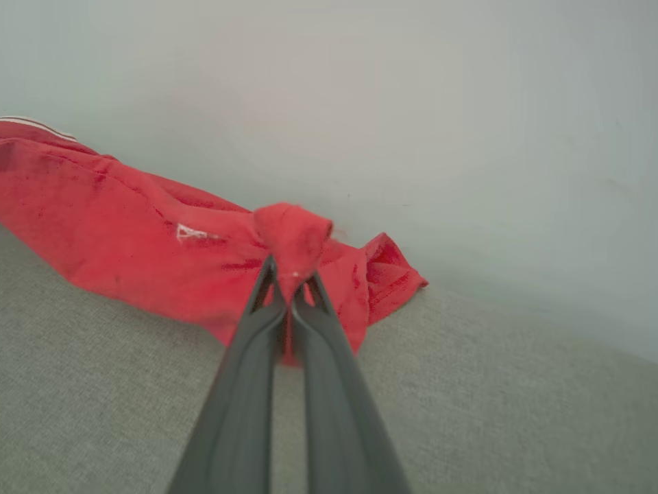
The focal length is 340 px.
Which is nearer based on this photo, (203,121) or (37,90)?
(203,121)

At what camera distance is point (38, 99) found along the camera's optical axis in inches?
18.79

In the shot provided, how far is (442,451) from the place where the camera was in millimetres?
197

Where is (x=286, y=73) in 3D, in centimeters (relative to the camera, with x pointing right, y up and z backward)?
(-4.5, 18.3, -34.6)

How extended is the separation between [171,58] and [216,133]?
0.324 feet

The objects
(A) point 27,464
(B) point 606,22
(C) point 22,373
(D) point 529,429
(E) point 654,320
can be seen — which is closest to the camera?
(A) point 27,464

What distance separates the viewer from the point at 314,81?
34.4 centimetres

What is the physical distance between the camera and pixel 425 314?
0.277 meters

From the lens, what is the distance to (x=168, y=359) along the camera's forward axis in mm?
200

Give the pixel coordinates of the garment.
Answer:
(123, 234)

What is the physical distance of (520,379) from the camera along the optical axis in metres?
0.248

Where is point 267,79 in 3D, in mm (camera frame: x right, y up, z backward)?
(-67, 183, -356)

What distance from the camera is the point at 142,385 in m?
0.185

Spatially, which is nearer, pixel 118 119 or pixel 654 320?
pixel 654 320

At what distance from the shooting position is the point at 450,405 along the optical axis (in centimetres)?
22.0

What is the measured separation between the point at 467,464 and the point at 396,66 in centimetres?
31.4

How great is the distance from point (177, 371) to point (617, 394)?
0.307 m

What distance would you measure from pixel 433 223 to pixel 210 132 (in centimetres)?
30.1
